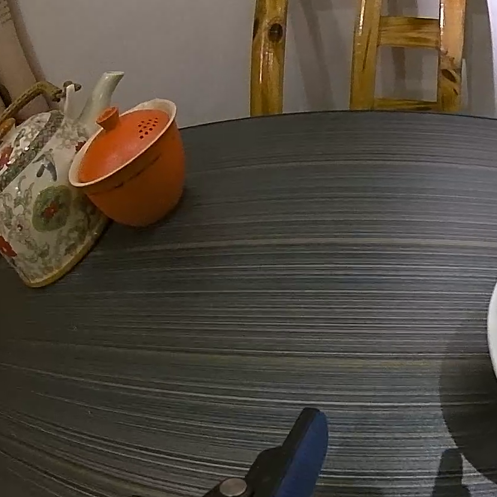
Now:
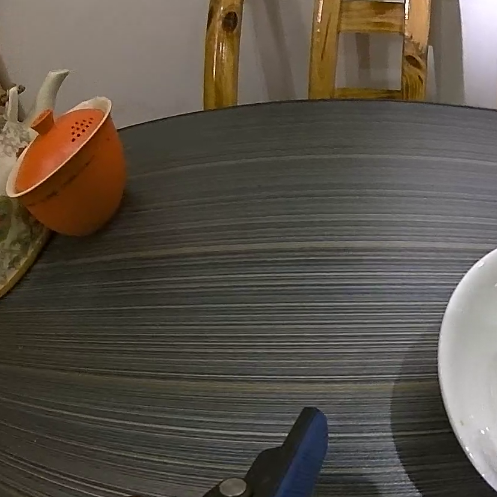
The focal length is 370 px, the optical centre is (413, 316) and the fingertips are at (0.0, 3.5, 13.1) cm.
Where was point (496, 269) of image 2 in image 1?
out of view
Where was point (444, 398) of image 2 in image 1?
[496, 375]
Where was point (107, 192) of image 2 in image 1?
[168, 187]
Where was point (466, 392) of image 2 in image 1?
out of view
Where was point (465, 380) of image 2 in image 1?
out of view
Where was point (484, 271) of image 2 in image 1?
out of view
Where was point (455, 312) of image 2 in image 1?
out of view
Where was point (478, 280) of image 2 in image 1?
out of view
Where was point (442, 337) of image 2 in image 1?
[489, 322]
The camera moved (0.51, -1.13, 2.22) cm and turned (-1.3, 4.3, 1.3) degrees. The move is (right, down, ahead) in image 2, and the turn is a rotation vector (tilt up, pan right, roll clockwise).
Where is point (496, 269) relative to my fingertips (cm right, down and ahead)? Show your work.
Same point in image 1: out of view, so can't triangulate
Depth by eye ≈ 13.4 cm
Right of the camera = (x − centre x) × depth / focal length = (496 − 413) × 13.4 / 370 = 3.0 cm
Down from the camera = (y − centre y) × depth / focal length = (269 − 316) × 13.4 / 370 = -1.7 cm
Offset = (right, down, depth) − fingertips = (3.0, -1.7, 13.4) − (0.0, 3.5, 13.1) = (3.0, -5.2, 0.3) cm
If I closed now, would that point be between the fingertips? no
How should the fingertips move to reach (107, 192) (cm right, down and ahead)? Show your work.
Same point in image 1: (168, 187)
Lens distortion: too large to triangulate
Depth by eye ≈ 16.2 cm
Right of the camera ≈ -19.2 cm
Down from the camera ≈ -7.8 cm
Offset = (right, down, depth) − fingertips = (-19.2, -7.8, 16.2) − (0.0, 3.5, 13.1) = (-19.2, -11.3, 3.1) cm
If I closed now, would that point be between the fingertips? no
